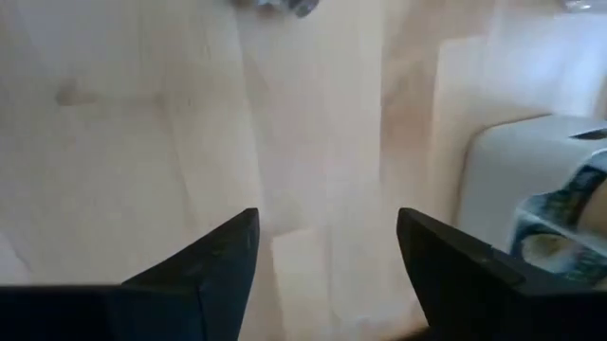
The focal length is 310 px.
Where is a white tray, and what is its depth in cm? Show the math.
Pixel: (513, 180)
Opposite edges: (484, 130), (548, 190)
Span in pixels = sqrt((548 - 484)**2 + (190 - 130)**2) = 88 px
Physical span ~ 7.1 cm
Distance = focal length * physical span / span in pixels = 310 * 7.1 / 88 = 25.0 cm
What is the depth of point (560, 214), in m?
0.217
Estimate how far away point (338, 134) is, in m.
0.212
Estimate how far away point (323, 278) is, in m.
0.260
